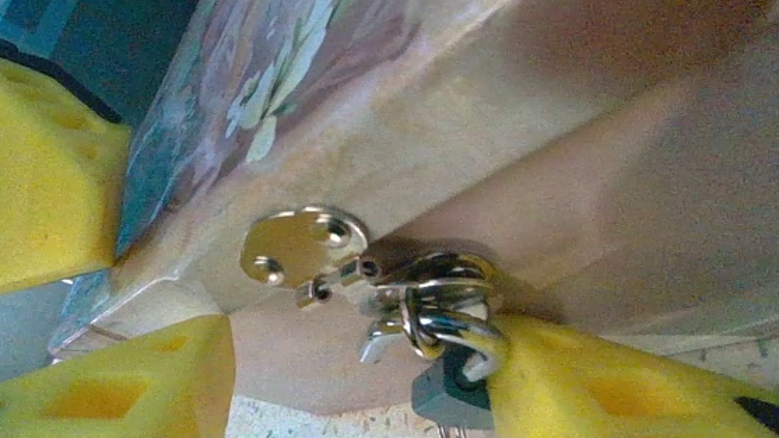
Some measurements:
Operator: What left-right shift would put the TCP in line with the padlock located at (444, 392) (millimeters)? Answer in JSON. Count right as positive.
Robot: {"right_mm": 13}
